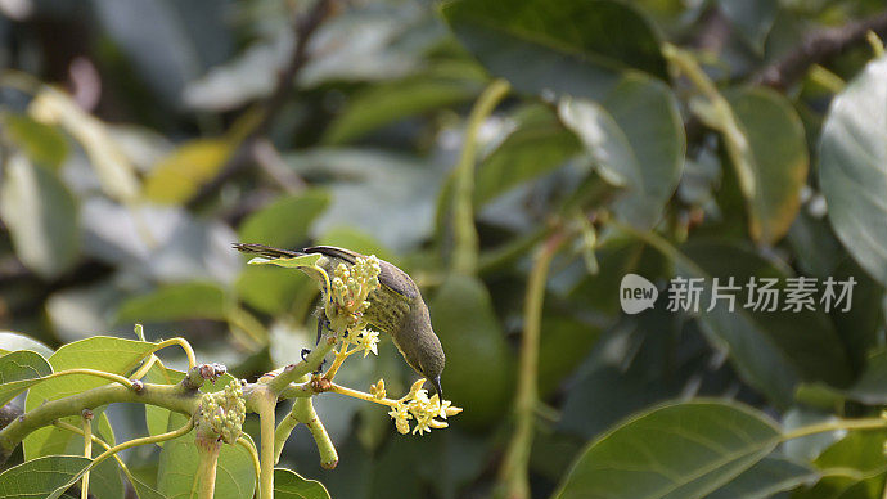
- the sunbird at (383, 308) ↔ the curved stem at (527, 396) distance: 37.7 centimetres
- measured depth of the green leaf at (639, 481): 78.2 centimetres
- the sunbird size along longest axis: 9.1 centimetres
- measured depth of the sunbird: 60.2 centimetres
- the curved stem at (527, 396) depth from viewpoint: 96.4 centimetres
